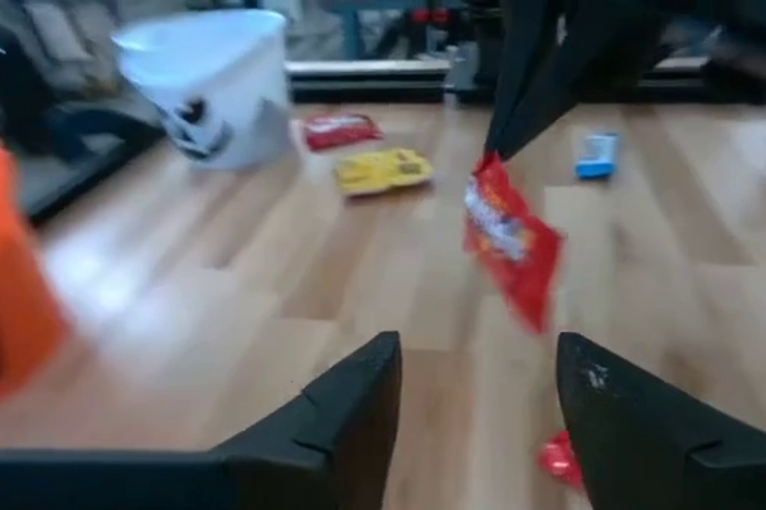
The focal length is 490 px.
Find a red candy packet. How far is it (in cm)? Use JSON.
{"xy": [332, 129], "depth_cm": 51.3}
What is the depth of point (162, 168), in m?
0.479
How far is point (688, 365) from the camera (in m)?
0.256
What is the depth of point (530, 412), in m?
0.238
